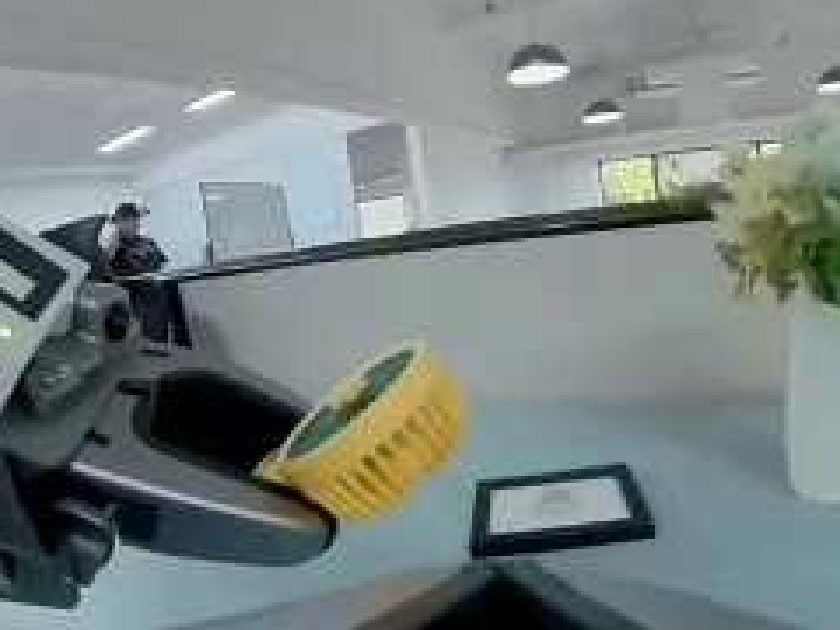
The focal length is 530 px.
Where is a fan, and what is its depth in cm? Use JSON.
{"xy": [362, 428], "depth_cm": 17.6}
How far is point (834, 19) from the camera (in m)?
4.66
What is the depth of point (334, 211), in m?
5.32
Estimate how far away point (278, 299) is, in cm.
90.9
